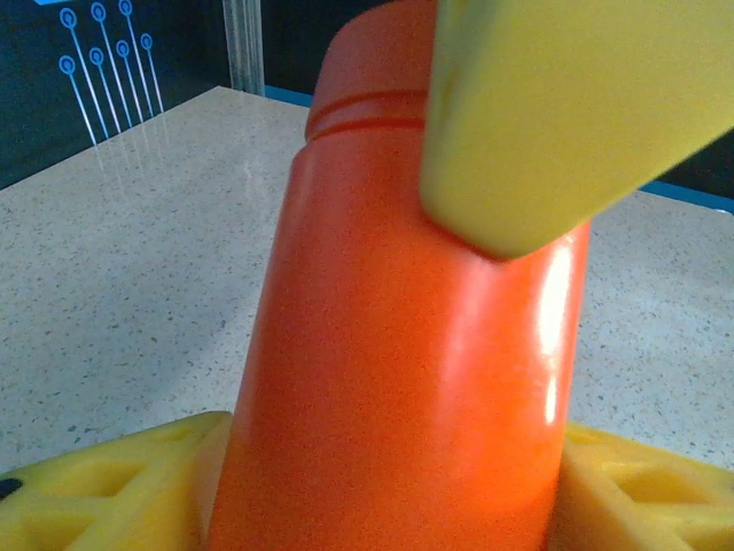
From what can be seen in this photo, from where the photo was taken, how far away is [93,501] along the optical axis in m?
0.06

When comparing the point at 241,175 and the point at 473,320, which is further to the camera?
the point at 241,175

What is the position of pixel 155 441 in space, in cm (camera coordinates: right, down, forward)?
(-3.5, 2.7, 7.3)

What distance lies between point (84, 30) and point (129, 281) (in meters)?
0.30

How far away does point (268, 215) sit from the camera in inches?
16.89

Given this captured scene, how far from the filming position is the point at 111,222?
1.316 ft

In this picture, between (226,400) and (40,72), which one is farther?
(40,72)

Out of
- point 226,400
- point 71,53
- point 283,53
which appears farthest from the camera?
point 283,53

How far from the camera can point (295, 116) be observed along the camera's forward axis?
0.61 metres

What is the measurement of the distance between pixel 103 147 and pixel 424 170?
1.838 ft

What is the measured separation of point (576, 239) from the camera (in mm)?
62

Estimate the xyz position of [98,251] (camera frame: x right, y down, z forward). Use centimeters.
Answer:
(-22.4, -1.9, 36.9)

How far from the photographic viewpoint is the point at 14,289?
1.081ft

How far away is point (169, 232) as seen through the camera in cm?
39.7

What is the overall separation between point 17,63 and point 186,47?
227 millimetres

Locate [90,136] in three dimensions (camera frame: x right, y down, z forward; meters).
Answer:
(-0.309, -0.155, 0.494)

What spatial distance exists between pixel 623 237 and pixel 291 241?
48.0 centimetres

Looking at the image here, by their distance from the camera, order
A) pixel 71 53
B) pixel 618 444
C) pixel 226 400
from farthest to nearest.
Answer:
1. pixel 71 53
2. pixel 226 400
3. pixel 618 444

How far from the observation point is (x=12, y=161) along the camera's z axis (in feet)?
1.39

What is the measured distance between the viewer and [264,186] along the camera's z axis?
46.7cm

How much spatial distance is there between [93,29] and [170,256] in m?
0.28

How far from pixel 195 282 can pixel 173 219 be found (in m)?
0.09
